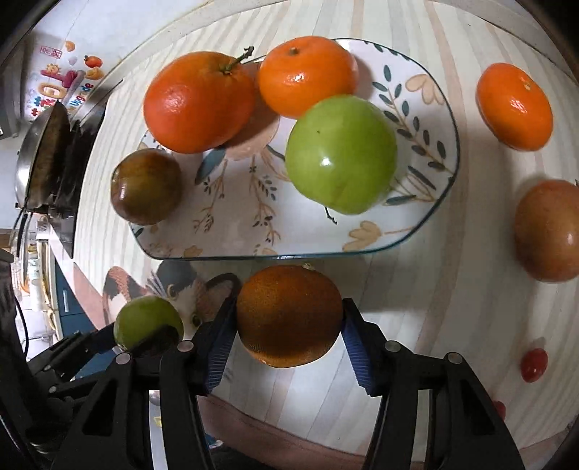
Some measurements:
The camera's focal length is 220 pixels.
between the point at column 306, row 303 and the point at column 201, row 293 which is further from camera Answer: point at column 201, row 293
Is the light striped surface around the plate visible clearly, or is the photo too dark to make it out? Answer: It is clearly visible, as the photo is bright enough to show the stripes.
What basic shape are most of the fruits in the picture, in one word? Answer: Round
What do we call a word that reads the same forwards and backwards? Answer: A word that reads the same both ways is called a palindrome.
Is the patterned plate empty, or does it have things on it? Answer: It has fruit on it
Give me the depth of the dark orange @ column 289, row 314. (in cm) Number only. Answer: 9.7
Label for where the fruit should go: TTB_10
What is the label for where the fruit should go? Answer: The fruit should go to TTB_10.
Which is nearest the camera out of the point at column 110, row 300 and the point at column 168, row 304? Answer: point at column 168, row 304
